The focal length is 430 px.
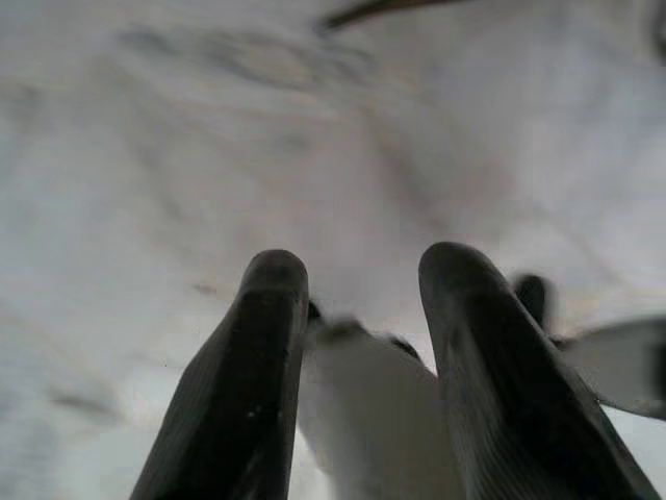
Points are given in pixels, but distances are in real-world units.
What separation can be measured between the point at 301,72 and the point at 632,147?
2.053ft

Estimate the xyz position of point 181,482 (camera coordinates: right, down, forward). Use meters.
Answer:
(-0.030, 0.045, 0.081)

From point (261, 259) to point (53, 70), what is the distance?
0.874 metres

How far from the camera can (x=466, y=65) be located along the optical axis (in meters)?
0.778

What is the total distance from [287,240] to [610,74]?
2.281 feet

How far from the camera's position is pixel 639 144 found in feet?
2.595

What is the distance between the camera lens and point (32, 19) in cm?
76.6

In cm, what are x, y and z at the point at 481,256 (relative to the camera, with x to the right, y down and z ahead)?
(3.4, 0.2, 9.9)

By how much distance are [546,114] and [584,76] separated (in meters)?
0.112

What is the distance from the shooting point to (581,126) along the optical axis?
2.582 ft

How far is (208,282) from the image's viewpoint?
2.080ft

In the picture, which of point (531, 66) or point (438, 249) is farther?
point (531, 66)

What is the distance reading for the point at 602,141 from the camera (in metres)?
0.785

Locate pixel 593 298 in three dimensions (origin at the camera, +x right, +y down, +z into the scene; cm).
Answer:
(42.1, 8.1, 69.2)

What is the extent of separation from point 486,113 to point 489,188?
0.479 feet

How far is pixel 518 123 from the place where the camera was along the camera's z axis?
0.776 m

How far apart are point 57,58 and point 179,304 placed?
51.5 centimetres

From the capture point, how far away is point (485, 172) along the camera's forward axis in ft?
2.443

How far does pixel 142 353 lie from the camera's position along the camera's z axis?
2.065ft

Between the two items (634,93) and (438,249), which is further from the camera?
(634,93)
